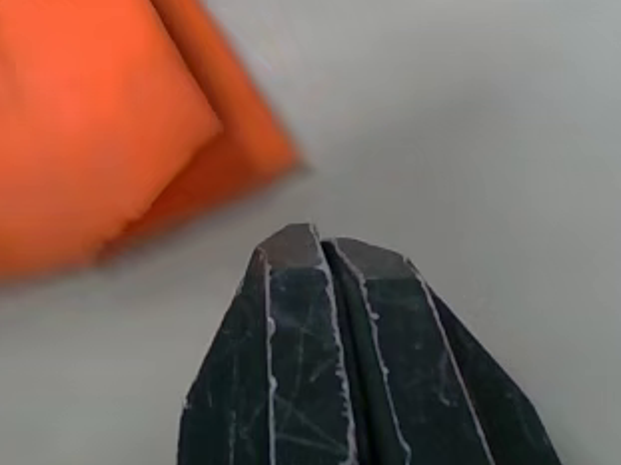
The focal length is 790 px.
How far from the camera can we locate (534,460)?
0.066 metres

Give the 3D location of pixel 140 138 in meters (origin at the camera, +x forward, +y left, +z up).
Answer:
(0.123, 0.027, 0.015)

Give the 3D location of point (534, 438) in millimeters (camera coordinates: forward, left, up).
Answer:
(67, -19, -17)

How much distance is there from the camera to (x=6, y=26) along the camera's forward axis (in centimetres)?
14.5

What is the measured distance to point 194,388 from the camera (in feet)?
0.235

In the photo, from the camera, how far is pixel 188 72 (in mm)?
128

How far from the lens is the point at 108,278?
11.8 centimetres

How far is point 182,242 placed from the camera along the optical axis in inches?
4.72

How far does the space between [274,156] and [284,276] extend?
0.165ft

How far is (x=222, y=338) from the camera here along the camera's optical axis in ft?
0.245

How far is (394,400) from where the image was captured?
0.219ft

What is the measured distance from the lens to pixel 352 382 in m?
0.068

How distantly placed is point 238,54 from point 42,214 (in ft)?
0.147

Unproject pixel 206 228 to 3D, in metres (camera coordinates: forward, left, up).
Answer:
(0.121, 0.016, 0.001)
